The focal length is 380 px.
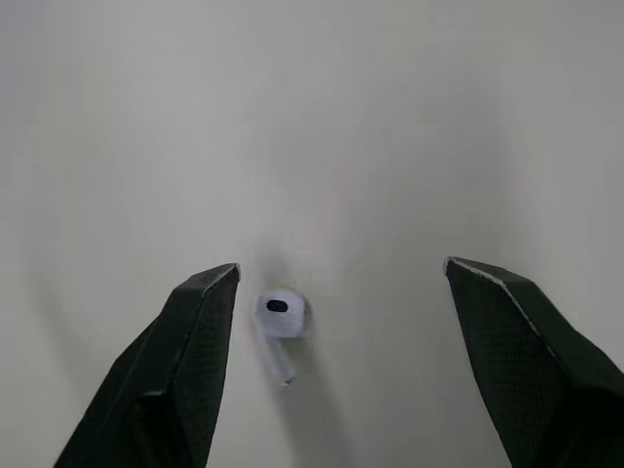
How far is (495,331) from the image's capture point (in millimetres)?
76

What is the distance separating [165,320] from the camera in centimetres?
7.0

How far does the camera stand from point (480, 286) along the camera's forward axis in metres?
0.082

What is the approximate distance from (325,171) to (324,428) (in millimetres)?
87

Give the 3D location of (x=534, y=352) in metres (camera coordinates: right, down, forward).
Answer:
(0.038, 0.020, 0.064)

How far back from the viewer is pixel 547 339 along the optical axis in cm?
6.2

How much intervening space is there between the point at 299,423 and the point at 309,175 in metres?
0.085

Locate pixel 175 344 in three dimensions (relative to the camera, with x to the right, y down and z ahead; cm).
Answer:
(-2.3, 1.9, 6.5)

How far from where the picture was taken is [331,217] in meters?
0.125

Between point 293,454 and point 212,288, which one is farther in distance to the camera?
point 293,454

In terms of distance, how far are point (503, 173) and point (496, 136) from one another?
0.039ft

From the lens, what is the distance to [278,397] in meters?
0.131

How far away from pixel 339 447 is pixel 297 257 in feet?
0.221

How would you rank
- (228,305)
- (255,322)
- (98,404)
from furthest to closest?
(255,322), (228,305), (98,404)

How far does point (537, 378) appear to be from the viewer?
6.4 cm

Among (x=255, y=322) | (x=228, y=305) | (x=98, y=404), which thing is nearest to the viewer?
(x=98, y=404)

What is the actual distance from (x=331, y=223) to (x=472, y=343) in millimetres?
57

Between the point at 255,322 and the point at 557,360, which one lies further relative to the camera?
the point at 255,322

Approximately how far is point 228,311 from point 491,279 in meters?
0.060

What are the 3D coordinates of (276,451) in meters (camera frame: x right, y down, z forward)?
(-0.013, 0.076, 0.132)

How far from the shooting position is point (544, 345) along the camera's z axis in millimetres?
62

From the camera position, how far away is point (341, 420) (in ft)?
0.425
